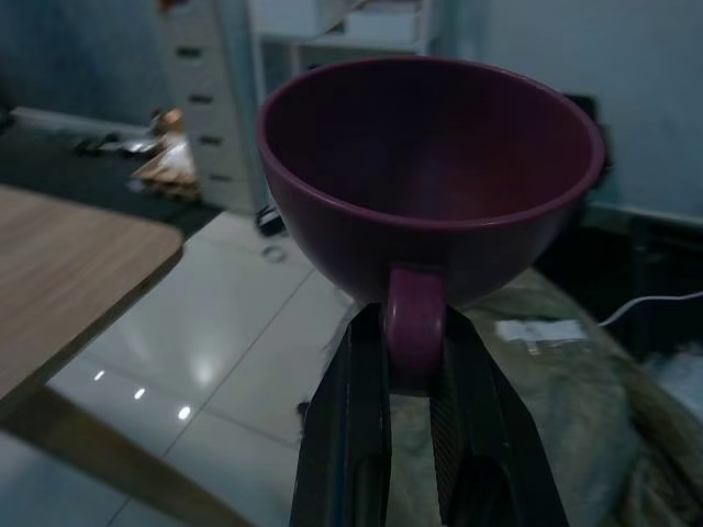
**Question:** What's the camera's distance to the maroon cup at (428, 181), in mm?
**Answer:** 171 mm.

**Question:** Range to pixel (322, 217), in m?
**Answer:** 0.092 m.

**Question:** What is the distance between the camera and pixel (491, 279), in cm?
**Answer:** 10.3 cm.

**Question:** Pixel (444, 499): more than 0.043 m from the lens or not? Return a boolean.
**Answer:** True

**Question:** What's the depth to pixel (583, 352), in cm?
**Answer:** 57.9 cm.

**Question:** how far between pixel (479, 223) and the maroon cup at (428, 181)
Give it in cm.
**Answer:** 9.0 cm.

